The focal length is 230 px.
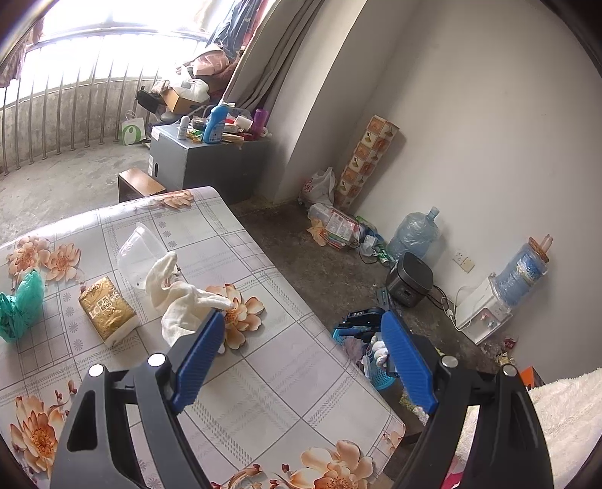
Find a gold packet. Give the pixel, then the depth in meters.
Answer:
[106, 310], 0.185 meters

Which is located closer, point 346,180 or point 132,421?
point 132,421

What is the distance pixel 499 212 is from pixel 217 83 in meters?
2.039

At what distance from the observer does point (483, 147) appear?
1.094 metres

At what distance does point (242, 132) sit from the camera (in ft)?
3.539

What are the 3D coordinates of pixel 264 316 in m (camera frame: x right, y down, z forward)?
(-0.050, 0.099, 0.308)

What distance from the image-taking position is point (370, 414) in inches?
9.51

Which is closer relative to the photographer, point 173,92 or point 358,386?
point 358,386

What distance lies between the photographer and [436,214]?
1.310m

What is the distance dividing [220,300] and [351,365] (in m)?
0.207

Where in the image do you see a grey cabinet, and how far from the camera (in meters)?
[201, 161], 0.898 meters

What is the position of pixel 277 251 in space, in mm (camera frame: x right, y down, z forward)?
(-116, 35, 1166)

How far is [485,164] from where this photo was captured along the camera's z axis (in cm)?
112.6

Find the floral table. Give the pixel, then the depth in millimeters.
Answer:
(262, 397), 221 millimeters

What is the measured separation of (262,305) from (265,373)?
101mm

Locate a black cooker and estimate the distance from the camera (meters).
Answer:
(409, 279), 1.124 meters

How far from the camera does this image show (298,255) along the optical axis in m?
1.206

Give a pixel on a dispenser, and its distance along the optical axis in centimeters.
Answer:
[486,306], 111.4 centimeters

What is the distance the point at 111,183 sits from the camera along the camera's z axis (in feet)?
3.419

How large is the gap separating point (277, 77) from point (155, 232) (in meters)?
1.289

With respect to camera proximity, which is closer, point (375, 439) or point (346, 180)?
point (375, 439)

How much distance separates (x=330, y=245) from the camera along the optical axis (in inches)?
54.60

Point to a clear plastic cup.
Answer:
[139, 251]
